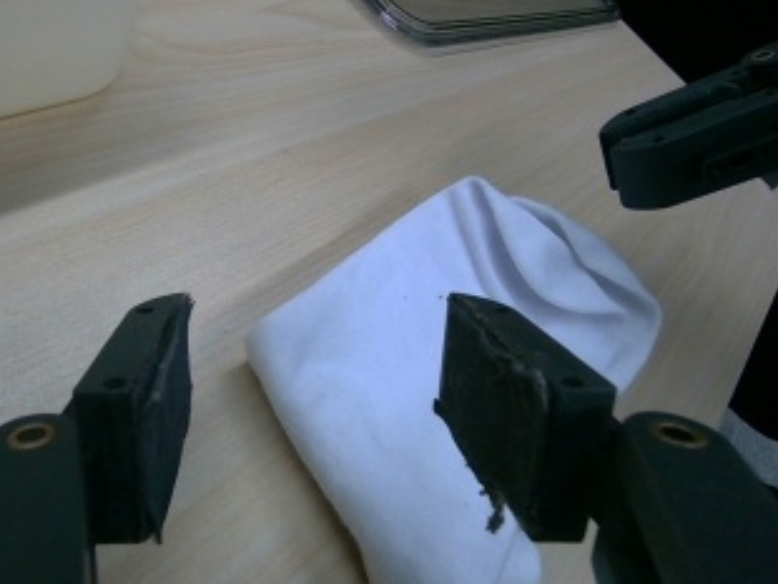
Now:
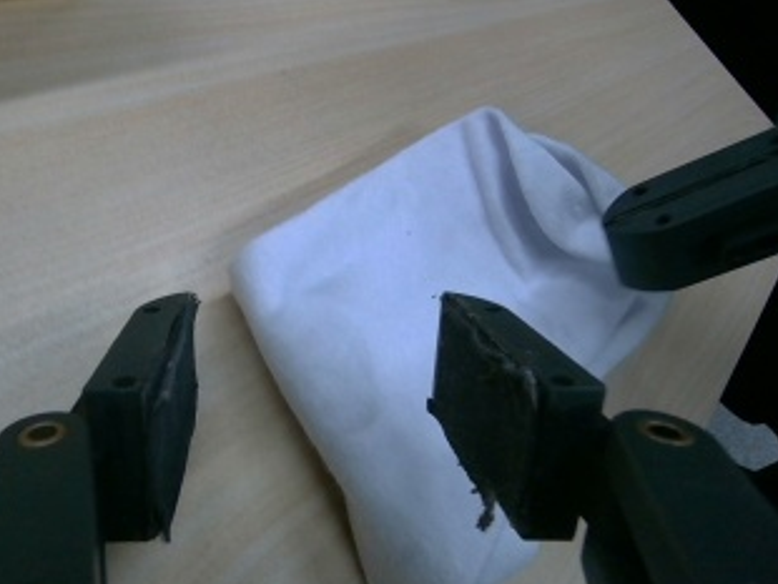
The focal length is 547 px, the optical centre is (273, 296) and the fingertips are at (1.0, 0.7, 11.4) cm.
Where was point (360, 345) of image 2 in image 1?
[365, 405]
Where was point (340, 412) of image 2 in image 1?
[349, 470]
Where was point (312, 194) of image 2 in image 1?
[317, 263]
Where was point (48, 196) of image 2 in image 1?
[84, 284]
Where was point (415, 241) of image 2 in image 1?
[412, 305]
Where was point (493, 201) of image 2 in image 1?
[482, 261]
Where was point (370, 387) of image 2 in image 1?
[375, 443]
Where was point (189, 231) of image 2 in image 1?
[207, 307]
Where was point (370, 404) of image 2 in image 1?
[376, 460]
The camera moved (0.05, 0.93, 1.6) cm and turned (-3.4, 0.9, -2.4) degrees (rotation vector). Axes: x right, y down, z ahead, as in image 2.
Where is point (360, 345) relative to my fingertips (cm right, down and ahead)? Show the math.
Match in image 1: (365, 405)
Lens distortion: small
Corrected for the turn = (365, 405) rotated by (3.4, -0.9, 2.4) degrees = (351, 375)
Disparity in y = 375 - 345 = 30 px
Pixels from centre = 375 - 296 = 79 px
Depth = (focal length · move down - pixels from centre · move ahead) / disparity = (547 · 0.93 - 79 · 1.6) / 30 = (508.71 - 126.4) / 30 = 382.31 / 30 = 12.7 cm
Right of the camera = (x - centre x) · depth / focal length = (360 - 273) · 12.7 / 547 = 2.0 cm
Down from the camera = (y - centre y) · depth / focal length = (345 - 296) · 12.7 / 547 = 1.1 cm
From the fingertips = (right, down, depth) - fingertips = (2.0, 1.1, 12.7) - (1.0, 0.7, 11.4) = (1.0, 0.4, 1.3) cm
Between the fingers? maybe
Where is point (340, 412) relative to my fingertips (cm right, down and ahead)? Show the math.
Match in image 1: (349, 470)
Lens distortion: small
Corrected for the turn = (349, 470) rotated by (3.4, -0.9, 2.4) degrees = (333, 437)
Disparity in y = 437 - 412 = 25 px
Pixels from centre = 437 - 296 = 141 px
Depth = (focal length · move down - pixels from centre · move ahead) / disparity = (547 · 0.93 - 141 · 1.6) / 25 = (508.71 - 225.6) / 25 = 283.11 / 25 = 11.3 cm
Right of the camera = (x - centre x) · depth / focal length = (340 - 273) · 11.3 / 547 = 1.4 cm
Down from the camera = (y - centre y) · depth / focal length = (412 - 296) · 11.3 / 547 = 2.4 cm
From the fingertips = (right, down, depth) - fingertips = (1.4, 2.4, 11.3) - (1.0, 0.7, 11.4) = (0.4, 1.7, -0.1) cm
Between the fingers? maybe
